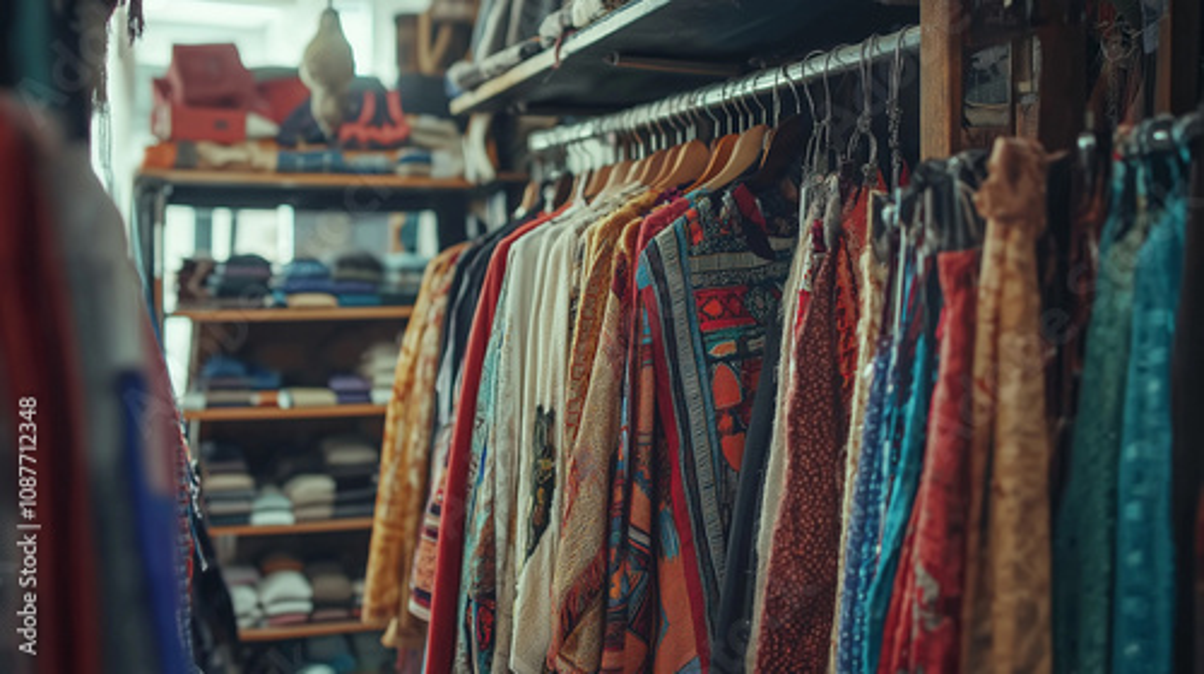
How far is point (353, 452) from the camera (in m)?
2.943
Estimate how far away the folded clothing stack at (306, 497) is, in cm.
285.7
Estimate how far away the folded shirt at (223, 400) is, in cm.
280.9
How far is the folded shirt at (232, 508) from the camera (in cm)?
280.7
